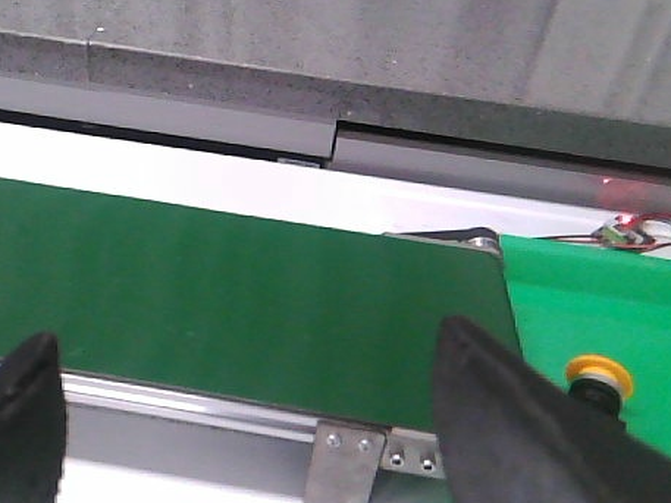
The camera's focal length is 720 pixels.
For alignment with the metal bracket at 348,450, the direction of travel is right.
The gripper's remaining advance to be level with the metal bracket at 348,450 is 0.194 m.
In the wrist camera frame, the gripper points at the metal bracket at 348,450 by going down.
